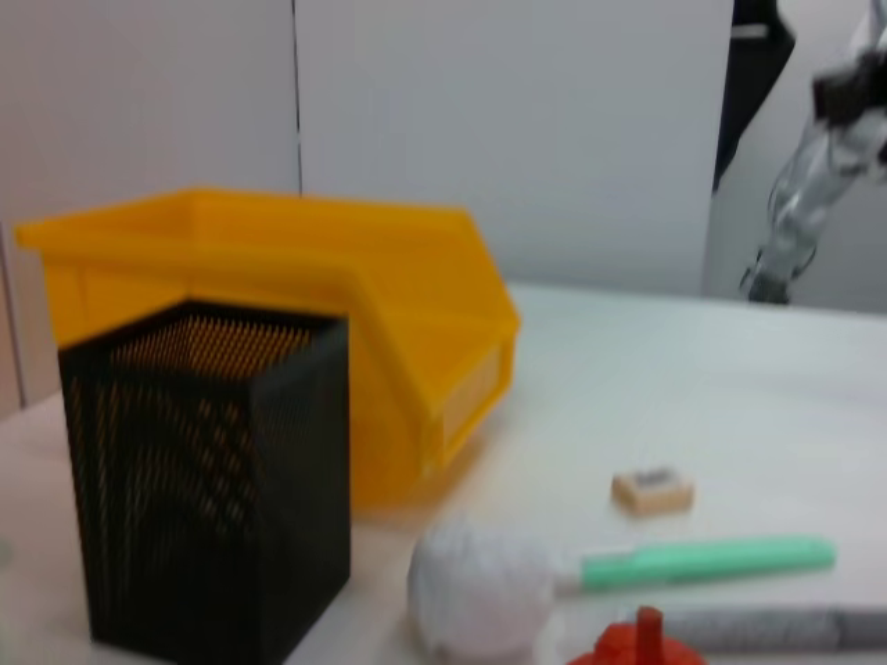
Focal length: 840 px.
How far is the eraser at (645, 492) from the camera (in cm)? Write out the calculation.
Actual size ≈ 3.7 cm
Edge pixels: (613, 498), (691, 486)
Apparent size = √((691 − 613)² + (498 − 486)²) = 79 px
Distance from the camera = focal length × actual size / apparent size = 840 × 3.7 / 79 = 39.3 cm
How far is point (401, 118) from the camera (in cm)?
81.0
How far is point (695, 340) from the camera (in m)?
0.643
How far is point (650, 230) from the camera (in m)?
0.809
